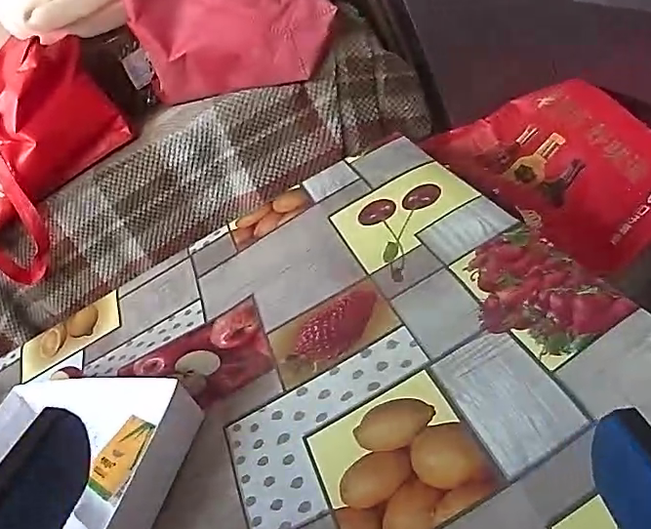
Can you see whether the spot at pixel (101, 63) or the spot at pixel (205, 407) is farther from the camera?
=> spot at pixel (101, 63)
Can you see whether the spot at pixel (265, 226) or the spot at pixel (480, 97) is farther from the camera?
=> spot at pixel (480, 97)
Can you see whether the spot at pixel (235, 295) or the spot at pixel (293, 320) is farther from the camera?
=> spot at pixel (235, 295)
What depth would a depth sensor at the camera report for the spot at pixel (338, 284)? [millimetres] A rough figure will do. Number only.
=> 538
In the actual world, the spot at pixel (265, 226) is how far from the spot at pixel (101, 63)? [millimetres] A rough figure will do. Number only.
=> 448
